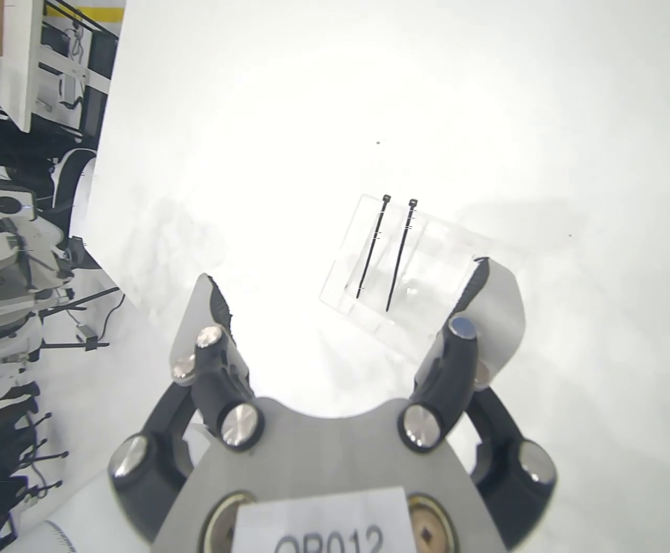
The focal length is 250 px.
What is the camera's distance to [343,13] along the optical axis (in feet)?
0.716

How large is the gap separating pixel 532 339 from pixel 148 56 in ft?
2.020

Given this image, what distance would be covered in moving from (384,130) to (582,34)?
12.8 cm

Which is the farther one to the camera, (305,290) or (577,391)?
(305,290)

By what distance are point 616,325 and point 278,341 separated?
0.273 m

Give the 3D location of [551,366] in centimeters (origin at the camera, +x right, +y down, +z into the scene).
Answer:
(14.6, 7.0, 16.2)

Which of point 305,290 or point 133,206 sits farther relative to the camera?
point 133,206

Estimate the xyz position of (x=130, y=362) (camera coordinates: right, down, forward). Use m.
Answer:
(-1.764, 0.821, 1.940)

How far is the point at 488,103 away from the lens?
16.8cm

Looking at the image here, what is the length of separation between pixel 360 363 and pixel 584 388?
0.155 meters

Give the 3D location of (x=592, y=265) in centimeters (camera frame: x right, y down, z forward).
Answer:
(16.2, 0.1, 15.1)

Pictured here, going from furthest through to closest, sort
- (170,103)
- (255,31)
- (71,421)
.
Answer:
(71,421) → (170,103) → (255,31)

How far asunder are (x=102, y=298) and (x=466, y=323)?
304.7 cm

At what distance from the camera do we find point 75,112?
5.818ft

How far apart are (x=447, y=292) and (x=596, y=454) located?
0.134 meters

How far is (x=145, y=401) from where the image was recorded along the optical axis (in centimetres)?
186.9

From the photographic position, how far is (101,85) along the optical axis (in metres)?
1.030

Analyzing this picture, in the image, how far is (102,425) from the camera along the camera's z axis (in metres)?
2.213

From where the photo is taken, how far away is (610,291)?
148 mm

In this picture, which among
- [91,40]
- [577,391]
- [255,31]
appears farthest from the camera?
[91,40]

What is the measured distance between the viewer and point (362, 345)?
0.219 meters

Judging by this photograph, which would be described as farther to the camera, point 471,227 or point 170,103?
point 170,103

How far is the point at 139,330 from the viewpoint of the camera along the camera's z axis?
1.863m
